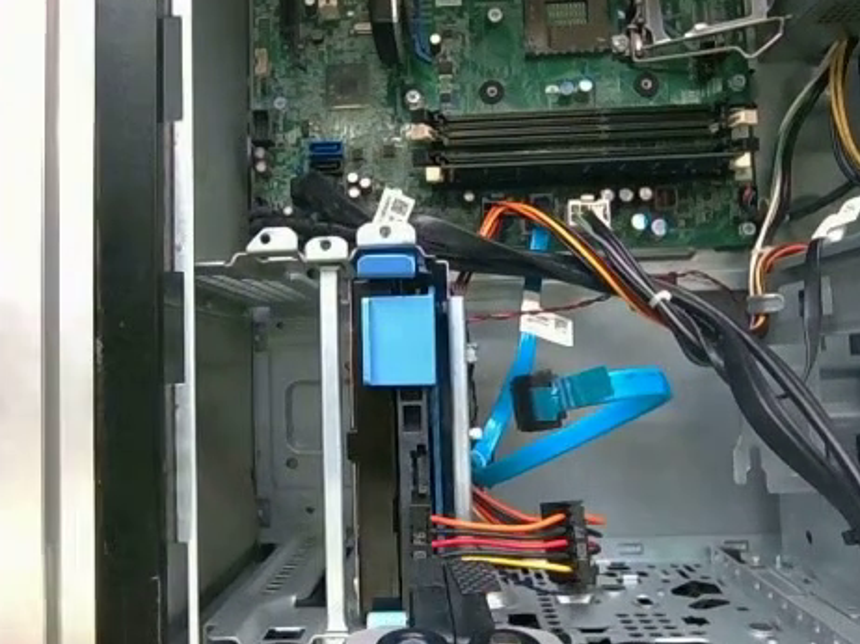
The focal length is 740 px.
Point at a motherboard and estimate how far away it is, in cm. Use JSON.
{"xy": [445, 4], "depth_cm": 36.8}
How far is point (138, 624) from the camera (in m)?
0.20
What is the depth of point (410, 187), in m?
0.36
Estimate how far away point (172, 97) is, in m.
0.21
